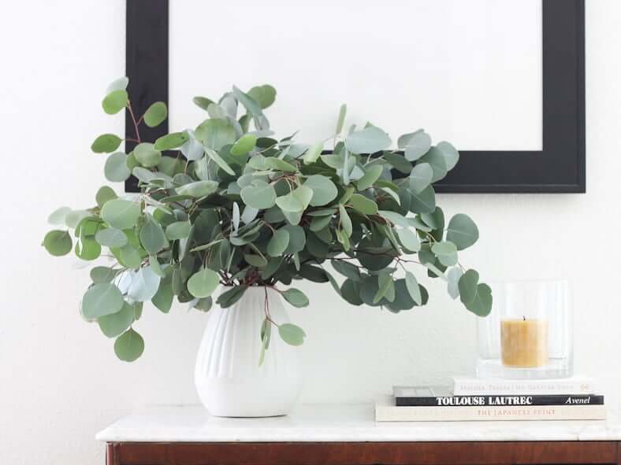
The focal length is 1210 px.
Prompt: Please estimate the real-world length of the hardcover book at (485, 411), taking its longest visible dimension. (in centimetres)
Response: About 31 cm.

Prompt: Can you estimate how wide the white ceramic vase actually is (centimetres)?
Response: About 14 cm.

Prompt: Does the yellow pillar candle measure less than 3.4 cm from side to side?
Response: No.

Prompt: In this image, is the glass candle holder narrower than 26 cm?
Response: Yes.

